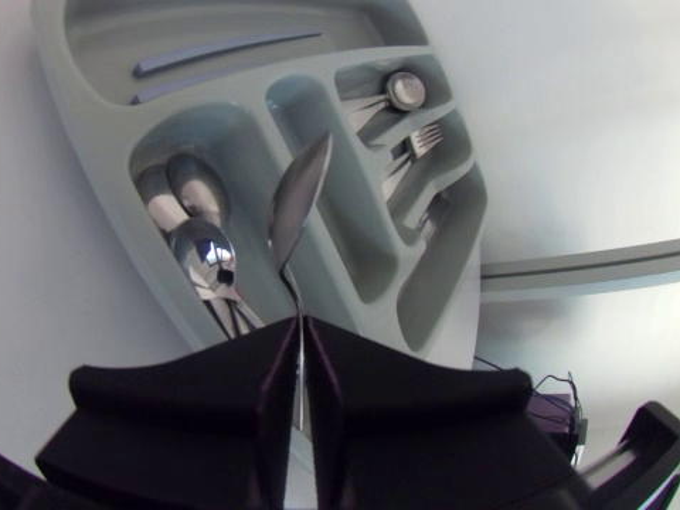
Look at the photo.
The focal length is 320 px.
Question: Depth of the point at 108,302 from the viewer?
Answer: Roughly 0.10m.

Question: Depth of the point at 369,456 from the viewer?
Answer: Roughly 0.04m.

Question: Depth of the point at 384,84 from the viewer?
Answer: Roughly 0.29m.

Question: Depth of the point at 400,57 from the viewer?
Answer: Roughly 0.23m.

